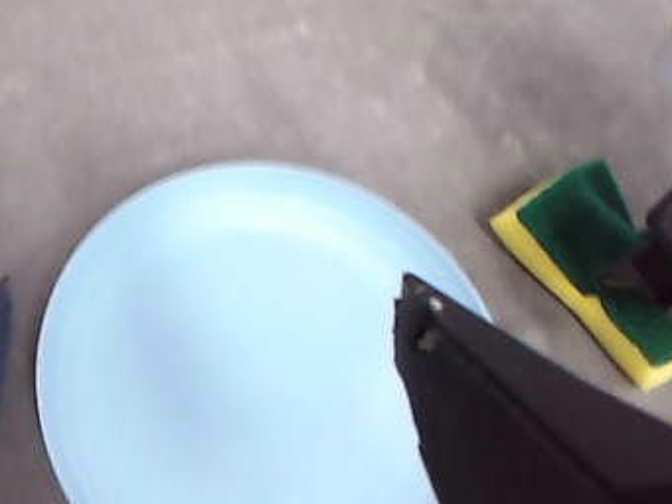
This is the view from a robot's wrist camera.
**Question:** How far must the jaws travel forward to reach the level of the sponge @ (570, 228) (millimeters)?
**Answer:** Around 273 mm

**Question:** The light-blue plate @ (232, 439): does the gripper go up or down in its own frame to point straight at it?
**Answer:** Down

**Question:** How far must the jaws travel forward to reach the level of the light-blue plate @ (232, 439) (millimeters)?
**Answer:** Around 194 mm

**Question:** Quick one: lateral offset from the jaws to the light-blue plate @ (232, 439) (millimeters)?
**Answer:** 11 mm to the right

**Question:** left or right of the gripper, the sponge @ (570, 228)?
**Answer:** Right

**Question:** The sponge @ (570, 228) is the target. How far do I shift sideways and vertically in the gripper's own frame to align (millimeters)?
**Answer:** 175 mm to the right and 126 mm down

